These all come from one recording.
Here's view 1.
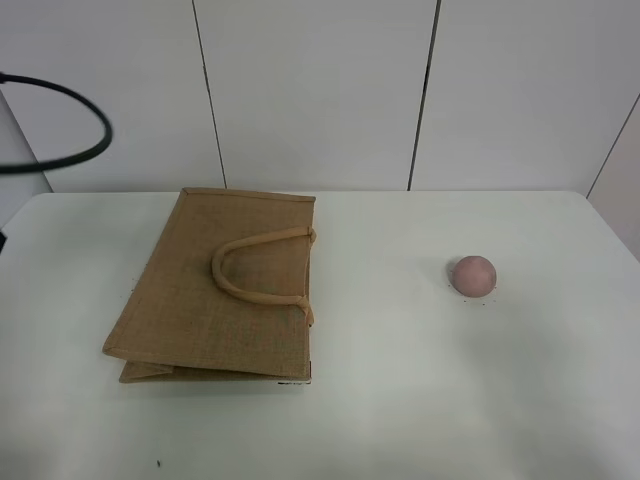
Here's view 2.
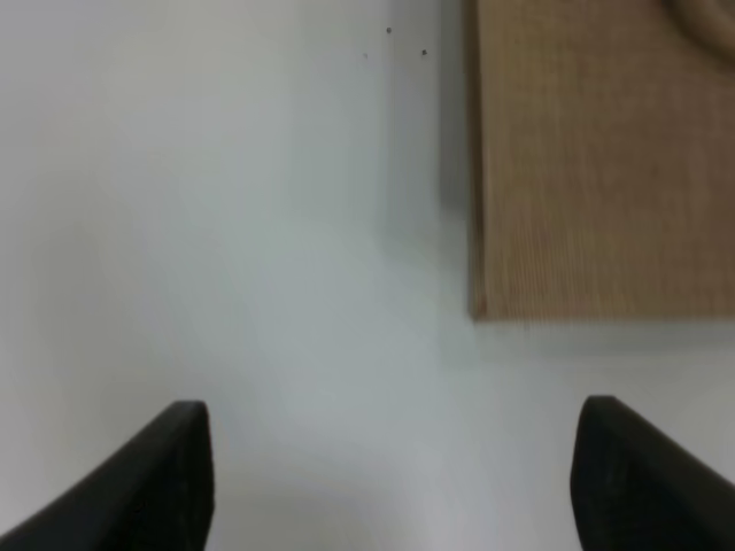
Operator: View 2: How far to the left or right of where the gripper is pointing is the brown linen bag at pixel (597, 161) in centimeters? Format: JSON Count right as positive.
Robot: {"right_cm": 11.0}
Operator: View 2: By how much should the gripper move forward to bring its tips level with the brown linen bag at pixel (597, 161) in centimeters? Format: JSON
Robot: {"estimate_cm": 24.5}
